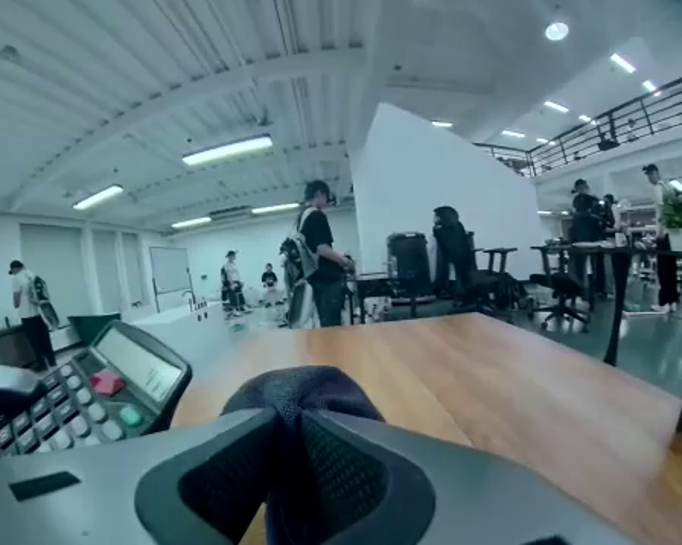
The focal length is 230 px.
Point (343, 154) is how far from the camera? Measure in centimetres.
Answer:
approximately 366 centimetres
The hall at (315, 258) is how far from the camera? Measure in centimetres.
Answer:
approximately 187 centimetres
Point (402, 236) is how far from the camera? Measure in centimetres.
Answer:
approximately 334 centimetres
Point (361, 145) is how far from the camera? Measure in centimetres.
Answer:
approximately 322 centimetres
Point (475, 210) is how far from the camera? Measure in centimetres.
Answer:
approximately 392 centimetres
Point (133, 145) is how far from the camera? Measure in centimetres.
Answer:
approximately 207 centimetres
